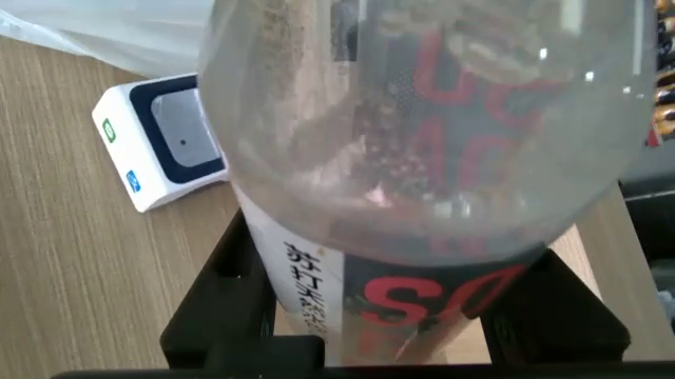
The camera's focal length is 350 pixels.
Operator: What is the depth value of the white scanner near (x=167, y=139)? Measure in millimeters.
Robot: It's roughly 274 mm from the lens.
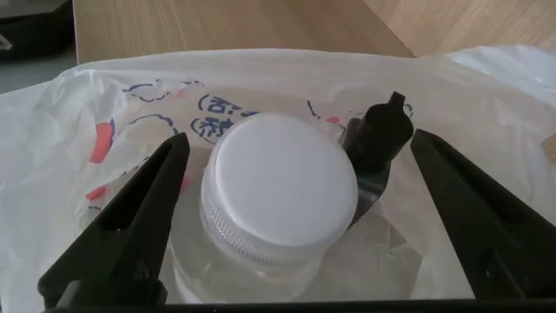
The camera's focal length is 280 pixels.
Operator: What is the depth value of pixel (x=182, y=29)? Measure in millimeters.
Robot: It's roughly 402 mm from the lens.
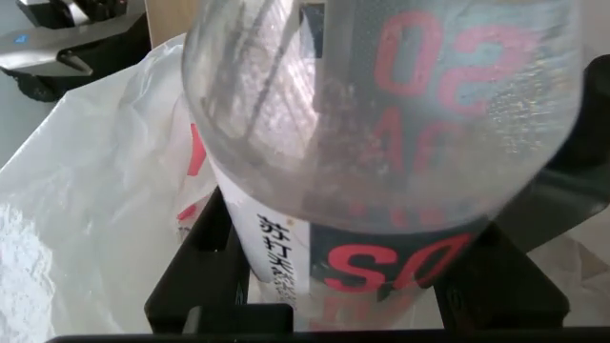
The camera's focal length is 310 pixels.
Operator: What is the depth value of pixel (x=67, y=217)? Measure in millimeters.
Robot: It's roughly 128 mm from the lens.
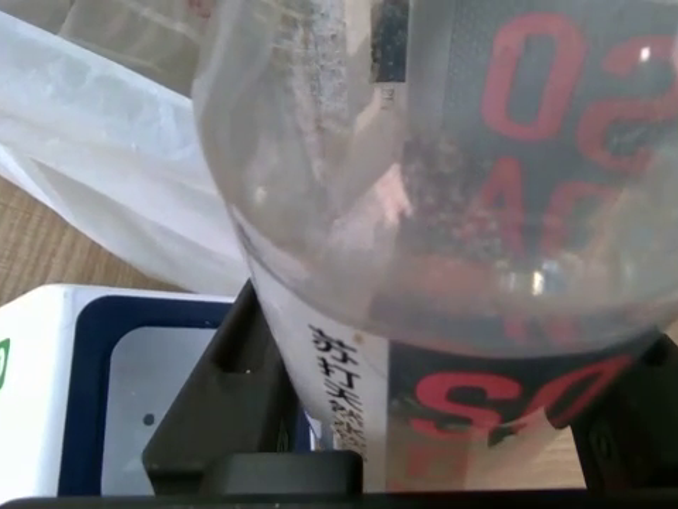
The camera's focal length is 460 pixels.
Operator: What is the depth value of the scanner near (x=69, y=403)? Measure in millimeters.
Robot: It's roughly 155 mm from the lens.
